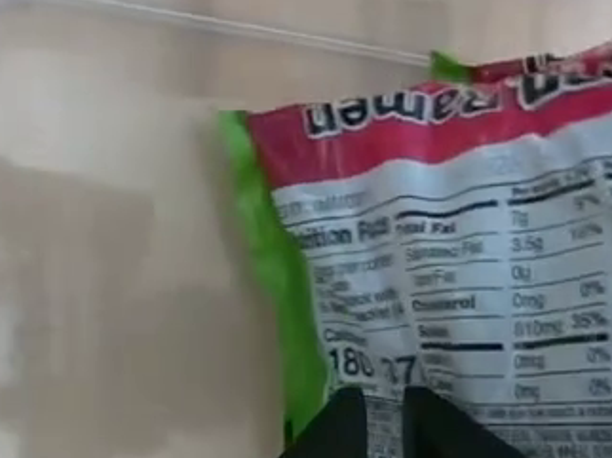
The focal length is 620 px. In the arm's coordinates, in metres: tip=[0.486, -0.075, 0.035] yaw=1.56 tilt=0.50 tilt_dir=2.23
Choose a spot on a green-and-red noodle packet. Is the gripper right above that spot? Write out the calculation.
Green-and-red noodle packet: at (582, 301)
Where the gripper would land: (315, 378)
Gap right in the image ≈ 0.020 m
Gap up in the image ≈ 0.020 m
Image right, in the arm's axes = (cos(yaw), sin(yaw)) = (cos(1.56), sin(1.56)) = (0.011, 1.000)
Image up, in the arm's axes = (-sin(yaw), cos(yaw)) = (-1.000, 0.011)
Move = gap right · image right + gap up · image up = 0.020 · (0.011, 1.000) + 0.020 · (-1.000, 0.011) = (-0.020, 0.020) m
Target = tip + move = (0.486, -0.075) + (-0.020, 0.020) = (0.466, -0.055) m
Distance to move = √((-0.020)² + 0.020²) = 0.028 m
Lined up (within 0.02 m)? 0.028 ≥ 0.02, so no
